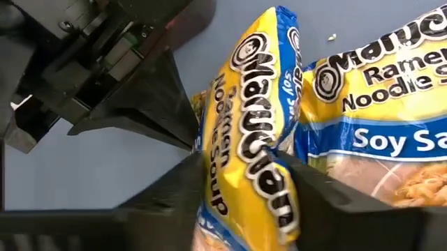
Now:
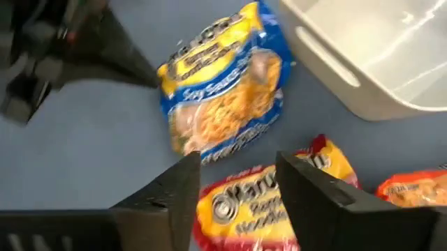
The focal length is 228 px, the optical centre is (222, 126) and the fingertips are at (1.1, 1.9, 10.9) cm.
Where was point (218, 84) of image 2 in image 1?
[445, 132]
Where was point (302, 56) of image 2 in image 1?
out of view
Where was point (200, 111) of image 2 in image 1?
[394, 176]
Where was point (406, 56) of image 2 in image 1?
out of view
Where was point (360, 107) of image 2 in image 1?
out of view
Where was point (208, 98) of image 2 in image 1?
[418, 158]
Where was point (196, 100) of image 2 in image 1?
[387, 152]
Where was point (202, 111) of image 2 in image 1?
[401, 179]
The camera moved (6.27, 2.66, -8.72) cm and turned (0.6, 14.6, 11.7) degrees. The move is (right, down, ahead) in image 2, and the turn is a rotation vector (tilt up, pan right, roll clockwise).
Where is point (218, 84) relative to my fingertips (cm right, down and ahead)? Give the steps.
In image 1: (445, 132)
Lens distortion: small
Without the rotation = (445, 132) rotated by (-0.6, -14.6, -11.7) degrees = (350, 101)
Shift in x = 350 − 218 = 132 px
Pixels from centre = 350 − 222 = 128 px
Depth = (focal length × move right − pixels from centre × move ahead) / shift = (228 × 6.27 − 128 × (-8.72)) / 132 = (1429.56 − (-1116.16)) / 132 = 2545.72 / 132 = 19.3 cm
Right of the camera = (x − centre x) × depth / focal length = (218 − 222) × 19.3 / 228 = -0.3 cm
Down from the camera = (y − centre y) × depth / focal length = (84 − 126) × 19.3 / 228 = -3.6 cm
Offset = (right, down, depth) − fingertips = (-0.3, -3.6, 19.3) − (1.1, 1.9, 10.9) = (-1.4, -5.5, 8.4) cm
Between the fingers? no
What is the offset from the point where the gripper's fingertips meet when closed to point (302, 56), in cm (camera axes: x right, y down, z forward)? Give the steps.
In image 1: out of view, so can't triangulate
Estimated depth ≈ 19.9 cm
Right of the camera = (x − centre x) × depth / focal length = (302 − 222) × 19.9 / 228 = 7.0 cm
Down from the camera = (y − centre y) × depth / focal length = (56 − 126) × 19.9 / 228 = -6.1 cm
Offset = (right, down, depth) − fingertips = (7.0, -6.1, 19.9) − (1.1, 1.9, 10.9) = (5.9, -8.0, 9.0) cm
Between the fingers? no
